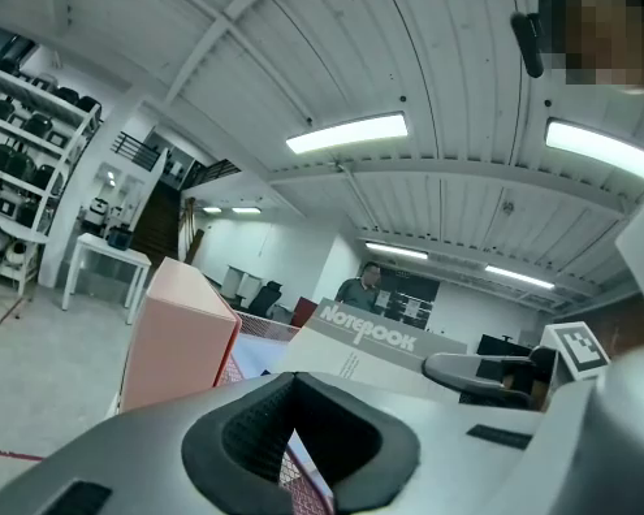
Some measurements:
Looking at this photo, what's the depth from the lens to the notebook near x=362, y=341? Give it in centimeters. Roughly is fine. Somewhere near 22 centimeters.
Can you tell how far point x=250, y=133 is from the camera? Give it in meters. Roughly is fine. Maybe 2.44 meters.
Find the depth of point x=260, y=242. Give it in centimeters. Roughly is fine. 452 centimeters from the camera.
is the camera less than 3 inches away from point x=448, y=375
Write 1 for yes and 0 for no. 0
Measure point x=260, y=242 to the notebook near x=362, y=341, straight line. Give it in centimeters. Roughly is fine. roughly 458 centimeters
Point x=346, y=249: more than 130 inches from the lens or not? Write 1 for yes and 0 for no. 1
